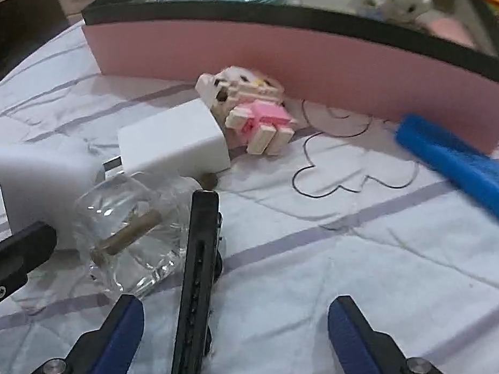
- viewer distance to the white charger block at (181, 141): 15.0 centimeters
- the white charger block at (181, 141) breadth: 4.9 centimeters
